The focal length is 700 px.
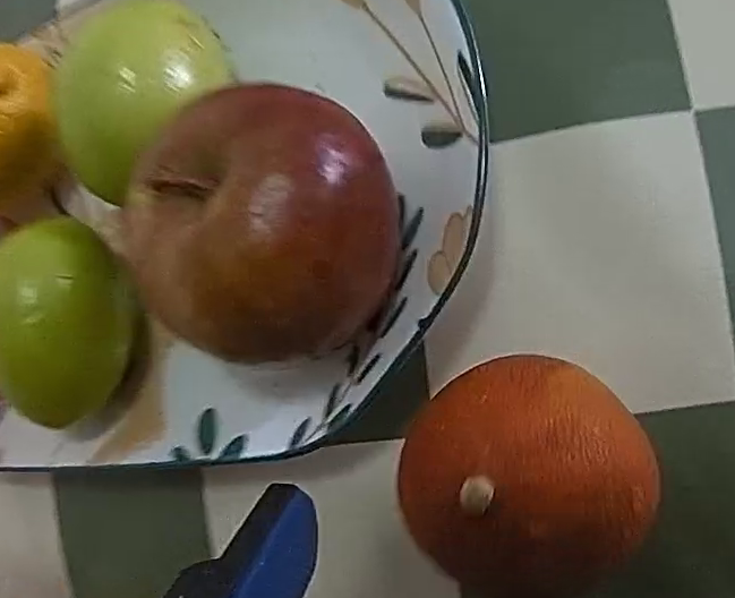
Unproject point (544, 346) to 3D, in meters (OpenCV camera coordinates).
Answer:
(0.043, 0.012, 0.168)

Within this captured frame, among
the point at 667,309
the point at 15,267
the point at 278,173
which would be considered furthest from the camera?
the point at 15,267

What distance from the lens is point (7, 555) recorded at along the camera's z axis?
25.3 centimetres

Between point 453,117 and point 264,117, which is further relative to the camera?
point 453,117

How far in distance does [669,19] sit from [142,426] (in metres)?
0.186

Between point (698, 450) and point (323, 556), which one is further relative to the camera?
point (323, 556)

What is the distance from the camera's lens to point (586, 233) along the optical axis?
166 millimetres

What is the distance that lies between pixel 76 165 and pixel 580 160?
0.441 ft

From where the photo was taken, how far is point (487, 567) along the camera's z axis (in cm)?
12.3

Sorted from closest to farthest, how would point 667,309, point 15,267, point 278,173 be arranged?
point 278,173
point 667,309
point 15,267

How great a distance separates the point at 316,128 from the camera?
13.7 cm

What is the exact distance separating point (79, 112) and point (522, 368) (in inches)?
5.18

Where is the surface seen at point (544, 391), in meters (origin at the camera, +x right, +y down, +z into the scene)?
(0.033, 0.017, 0.127)

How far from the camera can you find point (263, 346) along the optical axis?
0.141 metres

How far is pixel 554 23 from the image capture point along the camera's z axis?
17.5 centimetres

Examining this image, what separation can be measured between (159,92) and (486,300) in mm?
100

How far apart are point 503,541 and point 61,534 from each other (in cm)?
19.0

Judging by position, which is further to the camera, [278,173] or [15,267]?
[15,267]

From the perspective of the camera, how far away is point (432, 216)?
16.5 centimetres

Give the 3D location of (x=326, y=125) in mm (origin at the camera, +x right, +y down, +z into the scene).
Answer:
(-9, -35, 138)

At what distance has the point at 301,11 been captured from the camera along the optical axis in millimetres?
195

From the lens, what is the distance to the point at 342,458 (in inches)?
7.44

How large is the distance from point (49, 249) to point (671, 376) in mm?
167
